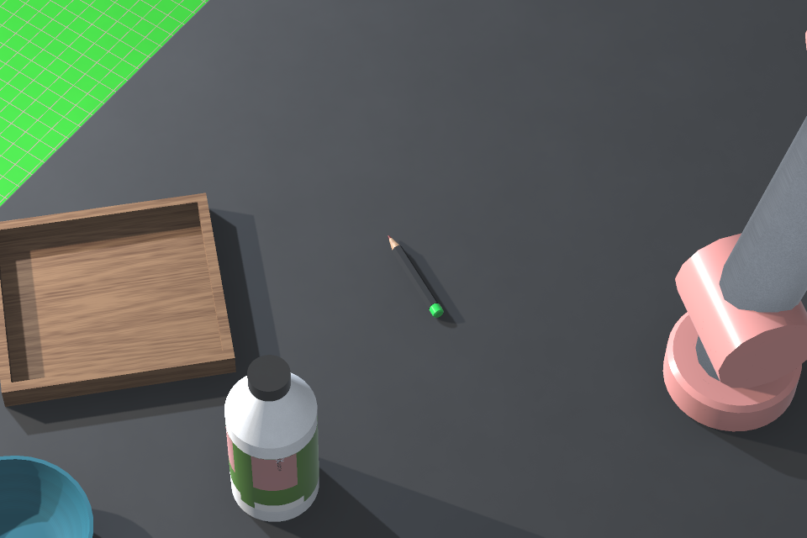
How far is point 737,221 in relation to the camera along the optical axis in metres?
1.822

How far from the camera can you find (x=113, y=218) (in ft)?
5.888

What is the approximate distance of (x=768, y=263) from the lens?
1.579 metres

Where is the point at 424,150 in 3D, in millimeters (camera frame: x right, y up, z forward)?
(17, 98, 1858)

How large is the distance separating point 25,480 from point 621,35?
2.132 ft

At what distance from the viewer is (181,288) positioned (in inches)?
69.71

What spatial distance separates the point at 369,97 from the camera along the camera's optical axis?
1889 millimetres

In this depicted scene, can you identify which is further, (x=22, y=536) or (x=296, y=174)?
(x=296, y=174)

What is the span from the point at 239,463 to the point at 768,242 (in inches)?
15.96

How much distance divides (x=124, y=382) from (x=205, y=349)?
0.226 ft

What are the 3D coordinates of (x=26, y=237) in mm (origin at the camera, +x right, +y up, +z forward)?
(-301, 25, 1794)

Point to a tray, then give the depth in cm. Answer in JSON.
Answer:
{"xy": [110, 300], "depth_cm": 176.3}

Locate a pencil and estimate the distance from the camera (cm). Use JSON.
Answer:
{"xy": [416, 279], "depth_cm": 177.3}

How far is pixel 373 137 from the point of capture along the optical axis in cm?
186.5

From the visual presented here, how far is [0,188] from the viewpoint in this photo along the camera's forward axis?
9.560 feet

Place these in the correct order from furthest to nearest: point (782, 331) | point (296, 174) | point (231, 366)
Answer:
point (296, 174) → point (231, 366) → point (782, 331)

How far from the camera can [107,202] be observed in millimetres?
1822

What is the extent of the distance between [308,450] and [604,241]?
34.5 cm

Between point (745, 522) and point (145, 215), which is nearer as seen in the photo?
point (745, 522)
